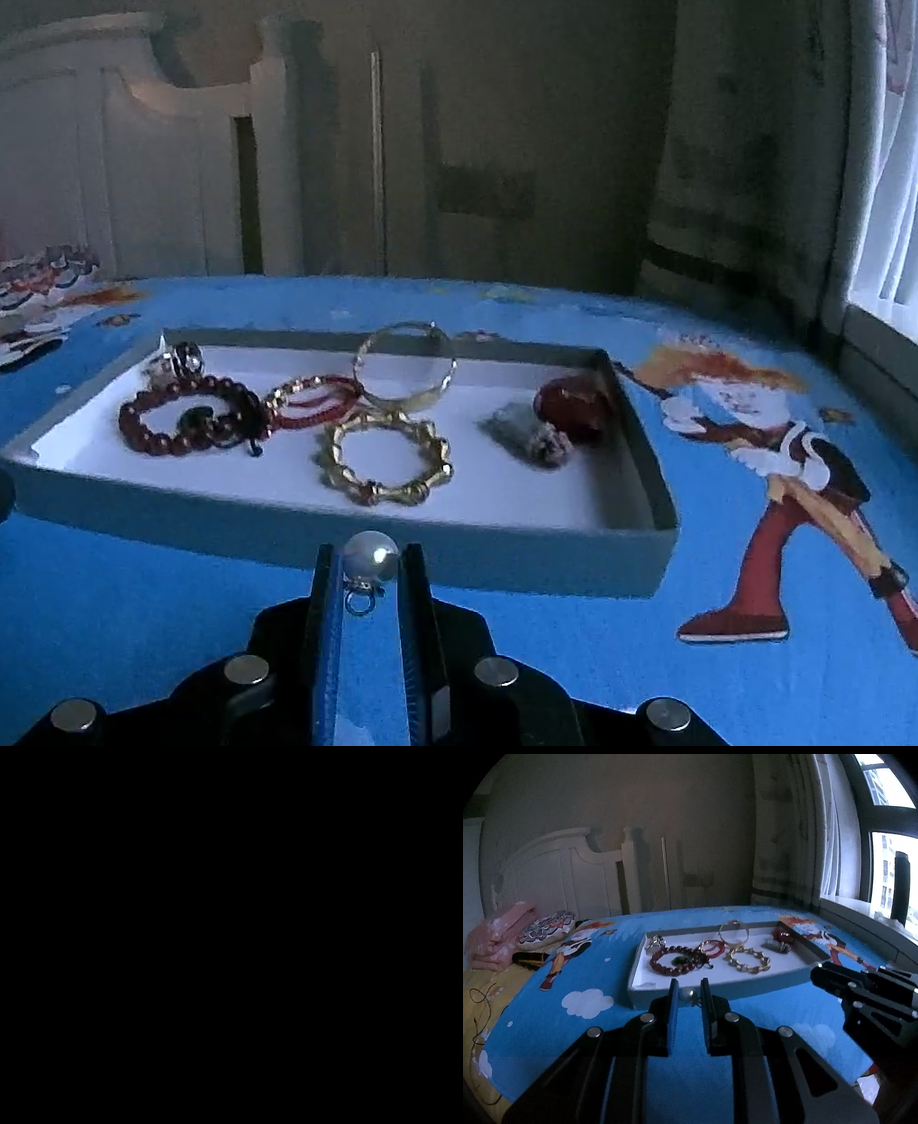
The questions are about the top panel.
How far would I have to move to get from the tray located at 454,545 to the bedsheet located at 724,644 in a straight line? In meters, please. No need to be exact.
0.11 meters

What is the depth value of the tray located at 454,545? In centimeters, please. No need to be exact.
19 centimeters

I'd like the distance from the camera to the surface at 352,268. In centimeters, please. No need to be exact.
106 centimeters

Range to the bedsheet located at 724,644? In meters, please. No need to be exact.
0.17 meters

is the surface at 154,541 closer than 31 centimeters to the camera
Yes

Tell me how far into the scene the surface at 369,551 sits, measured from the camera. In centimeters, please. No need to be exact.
12 centimeters

